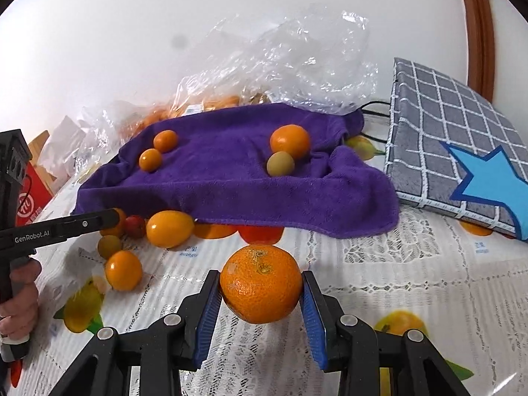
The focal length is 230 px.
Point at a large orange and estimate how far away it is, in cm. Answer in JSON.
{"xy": [261, 278], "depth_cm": 10.1}
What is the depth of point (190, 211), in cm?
19.9
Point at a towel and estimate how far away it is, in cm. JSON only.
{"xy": [318, 195], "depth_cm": 15.8}
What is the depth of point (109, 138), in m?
0.39
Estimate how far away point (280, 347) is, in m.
0.12
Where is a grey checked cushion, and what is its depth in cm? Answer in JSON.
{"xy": [434, 110], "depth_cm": 22.2}
